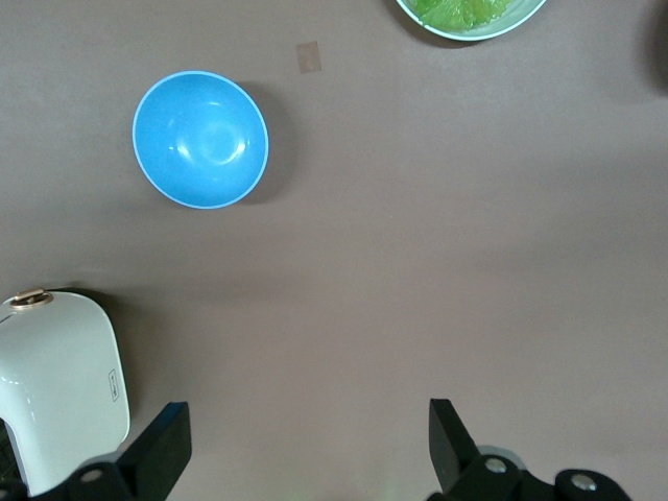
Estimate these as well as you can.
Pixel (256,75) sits 44.1 centimetres from the camera.
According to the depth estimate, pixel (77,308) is 46.8 centimetres from the camera.
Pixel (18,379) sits 37.0 centimetres from the camera.
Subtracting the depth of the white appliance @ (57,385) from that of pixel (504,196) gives 8.7 centimetres.
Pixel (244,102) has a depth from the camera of 41.1 centimetres.
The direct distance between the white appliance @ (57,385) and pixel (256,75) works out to 38.3 centimetres.
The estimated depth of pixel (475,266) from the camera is 51.8 centimetres.
